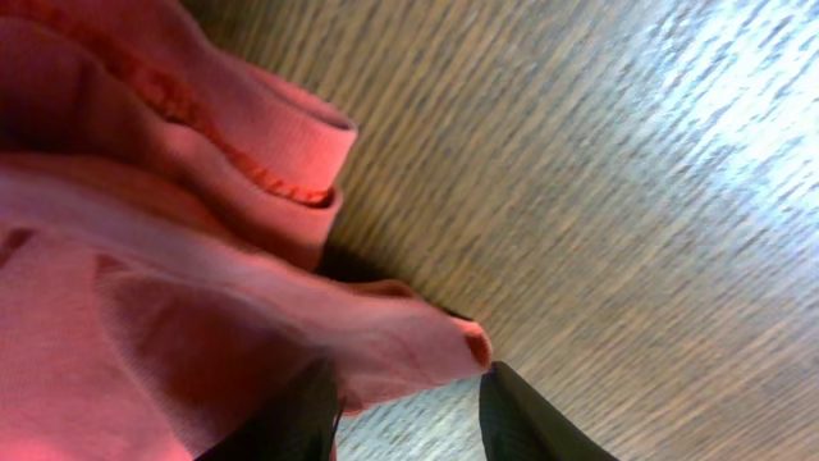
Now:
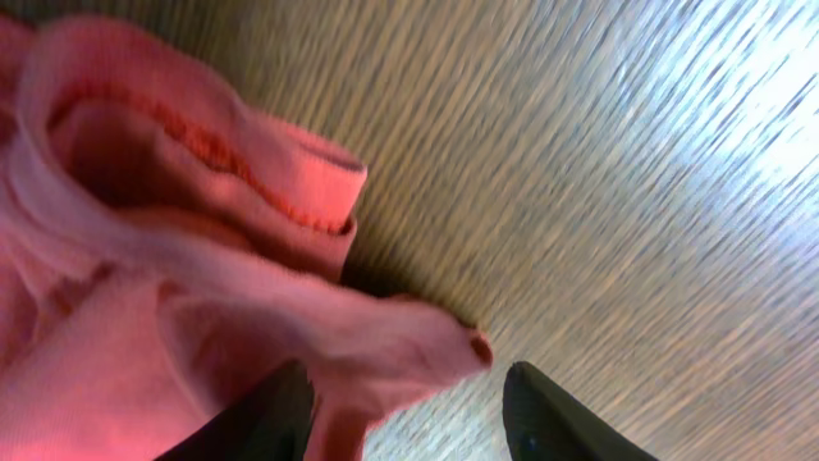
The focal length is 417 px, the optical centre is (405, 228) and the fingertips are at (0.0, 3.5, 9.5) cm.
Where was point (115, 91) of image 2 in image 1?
[41, 12]
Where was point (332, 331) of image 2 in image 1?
[306, 320]
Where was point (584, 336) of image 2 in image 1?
[593, 335]
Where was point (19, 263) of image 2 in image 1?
out of view
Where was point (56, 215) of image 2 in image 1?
out of view
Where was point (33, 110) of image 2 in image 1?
out of view
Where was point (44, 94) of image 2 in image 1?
out of view
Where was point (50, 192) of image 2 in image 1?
out of view
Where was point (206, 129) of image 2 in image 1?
[159, 69]
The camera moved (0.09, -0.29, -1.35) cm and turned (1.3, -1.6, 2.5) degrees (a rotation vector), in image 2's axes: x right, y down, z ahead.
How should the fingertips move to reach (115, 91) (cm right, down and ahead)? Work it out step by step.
In image 1: (41, 12)
Lens distortion: small
Without the rotation = (41, 12) rotated by (-1.3, 1.6, -2.5) degrees = (56, 44)
Shift in x = 56 - 115 = -59 px
Pixels from centre = 56 - 405 = -349 px
Depth = (focal length × move right - pixels from centre × move ahead) / shift = (417 × 0.09 - (-349) × (-1.35)) / (-59) = (37.53 - 471.15) / (-59) = -433.62 / (-59) = 7.3 cm
Right of the camera = (x - centre x) × depth / focal length = (115 - 405) × 7.3 / 417 = -5.1 cm
Down from the camera = (y - centre y) × depth / focal length = (91 - 228) × 7.3 / 417 = -2.4 cm
Offset = (right, down, depth) - fingertips = (-5.1, -2.4, 7.3) - (0.0, 3.5, 9.5) = (-5.1, -5.9, -2.2) cm
Is that point where the fingertips would close? no
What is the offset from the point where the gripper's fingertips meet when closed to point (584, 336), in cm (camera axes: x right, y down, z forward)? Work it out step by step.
In image 1: (593, 335)
Lens distortion: small
Without the rotation = (593, 335) rotated by (-1.3, 1.6, -2.5) degrees = (613, 338)
Shift in x = 613 - 584 = 29 px
Pixels from centre = 613 - 405 = 208 px
Depth = (focal length × move right - pixels from centre × move ahead) / shift = (417 × 0.09 - 208 × (-1.35)) / 29 = (37.53 - (-280.8)) / 29 = 318.33 / 29 = 11.0 cm
Right of the camera = (x - centre x) × depth / focal length = (584 - 405) × 11.0 / 417 = 4.7 cm
Down from the camera = (y - centre y) × depth / focal length = (336 - 228) × 11.0 / 417 = 2.8 cm
Offset = (right, down, depth) - fingertips = (4.7, 2.8, 11.0) - (0.0, 3.5, 9.5) = (4.7, -0.7, 1.5) cm
Is that point where the fingertips would close? no
